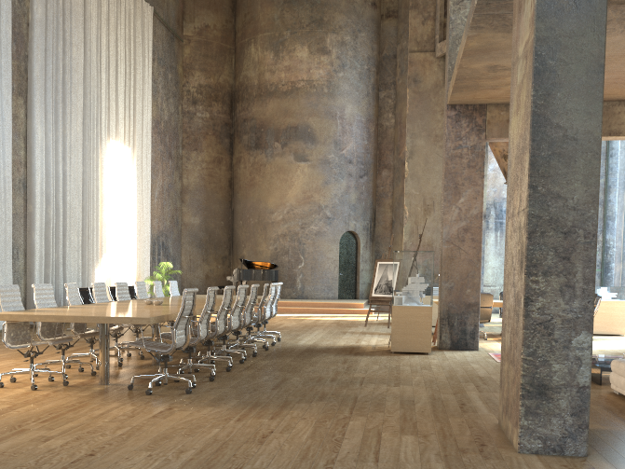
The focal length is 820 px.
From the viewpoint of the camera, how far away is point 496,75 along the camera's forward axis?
11403mm

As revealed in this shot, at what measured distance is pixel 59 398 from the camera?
727 cm

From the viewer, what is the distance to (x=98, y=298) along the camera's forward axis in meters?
10.6

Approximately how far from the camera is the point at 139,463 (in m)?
4.84

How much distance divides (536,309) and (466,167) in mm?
7927

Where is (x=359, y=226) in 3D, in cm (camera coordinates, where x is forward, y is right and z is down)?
(2775, 154, -26)

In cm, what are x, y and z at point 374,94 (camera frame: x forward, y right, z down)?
(2855, 207, -465)

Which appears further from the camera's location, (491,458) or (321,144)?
(321,144)

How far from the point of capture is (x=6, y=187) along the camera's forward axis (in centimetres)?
1486

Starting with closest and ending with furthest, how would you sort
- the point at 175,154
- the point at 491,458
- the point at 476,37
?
the point at 491,458, the point at 476,37, the point at 175,154

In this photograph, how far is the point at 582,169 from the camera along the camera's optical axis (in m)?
5.54

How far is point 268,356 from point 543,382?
21.0ft

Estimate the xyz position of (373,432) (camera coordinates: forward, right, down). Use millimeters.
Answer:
(6082, 458, 1483)

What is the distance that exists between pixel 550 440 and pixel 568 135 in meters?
2.00

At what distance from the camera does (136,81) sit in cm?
2230

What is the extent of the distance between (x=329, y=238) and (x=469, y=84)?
15.4 meters

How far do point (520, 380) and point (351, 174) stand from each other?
73.0 feet

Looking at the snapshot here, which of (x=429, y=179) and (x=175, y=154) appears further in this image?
(x=175, y=154)

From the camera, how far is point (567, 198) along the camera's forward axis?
554 centimetres

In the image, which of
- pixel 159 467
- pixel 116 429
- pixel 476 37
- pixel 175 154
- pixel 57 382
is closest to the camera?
pixel 159 467

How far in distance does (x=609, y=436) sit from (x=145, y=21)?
19999mm

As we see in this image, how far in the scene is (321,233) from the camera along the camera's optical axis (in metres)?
27.1

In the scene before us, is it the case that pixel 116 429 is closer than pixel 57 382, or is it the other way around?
pixel 116 429
